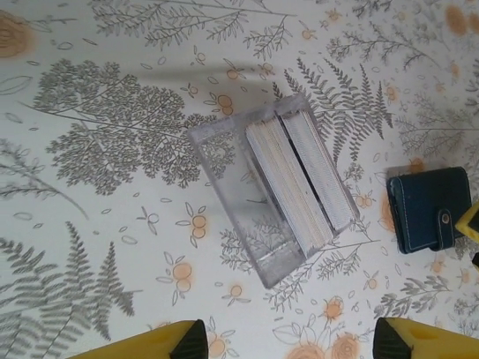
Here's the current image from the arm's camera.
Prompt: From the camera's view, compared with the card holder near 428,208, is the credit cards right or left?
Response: left

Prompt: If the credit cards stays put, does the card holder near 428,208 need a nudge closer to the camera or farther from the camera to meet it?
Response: closer

